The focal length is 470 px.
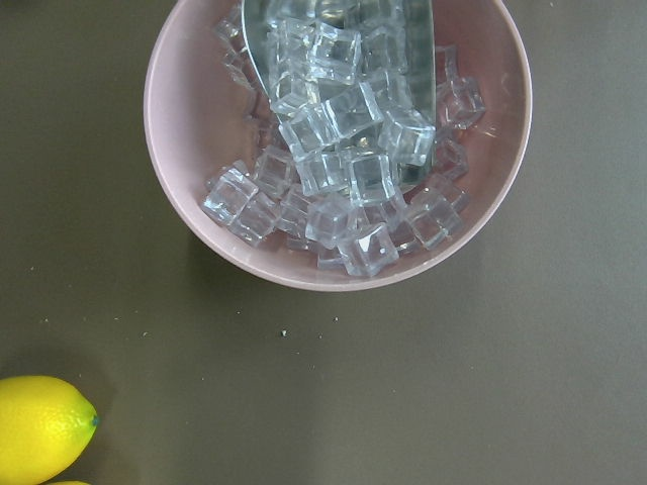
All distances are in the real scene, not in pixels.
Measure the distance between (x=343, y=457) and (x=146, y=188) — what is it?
23.6 cm

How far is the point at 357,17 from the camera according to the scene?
25.6 cm

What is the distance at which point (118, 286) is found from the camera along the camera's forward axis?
1.108 ft

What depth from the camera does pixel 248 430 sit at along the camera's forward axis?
12.69 inches

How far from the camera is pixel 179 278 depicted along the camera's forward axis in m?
0.336

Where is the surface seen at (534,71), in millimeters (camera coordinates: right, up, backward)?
(151, 122, -336)

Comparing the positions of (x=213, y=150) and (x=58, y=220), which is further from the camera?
(x=58, y=220)

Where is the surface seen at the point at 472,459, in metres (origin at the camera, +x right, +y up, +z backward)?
(0.099, -0.146, -0.312)

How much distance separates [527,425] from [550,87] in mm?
236

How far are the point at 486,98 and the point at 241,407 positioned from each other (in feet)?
0.843

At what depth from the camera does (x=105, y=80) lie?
1.162 feet

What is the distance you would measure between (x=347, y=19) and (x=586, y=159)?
0.196 meters

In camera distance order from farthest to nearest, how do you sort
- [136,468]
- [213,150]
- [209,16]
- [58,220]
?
[58,220]
[136,468]
[213,150]
[209,16]

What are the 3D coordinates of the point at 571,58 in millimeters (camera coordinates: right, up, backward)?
(177, 131, -335)

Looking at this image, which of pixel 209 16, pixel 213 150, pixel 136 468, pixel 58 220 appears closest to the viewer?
pixel 209 16

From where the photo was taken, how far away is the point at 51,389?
297 mm

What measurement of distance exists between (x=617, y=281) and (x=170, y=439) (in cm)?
32.6

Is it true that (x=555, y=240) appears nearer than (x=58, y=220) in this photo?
Yes

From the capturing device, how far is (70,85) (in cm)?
35.5

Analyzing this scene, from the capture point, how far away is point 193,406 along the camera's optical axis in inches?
12.83

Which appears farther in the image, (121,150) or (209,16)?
(121,150)

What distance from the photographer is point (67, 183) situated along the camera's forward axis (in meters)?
0.348

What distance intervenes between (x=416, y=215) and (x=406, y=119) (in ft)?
0.171
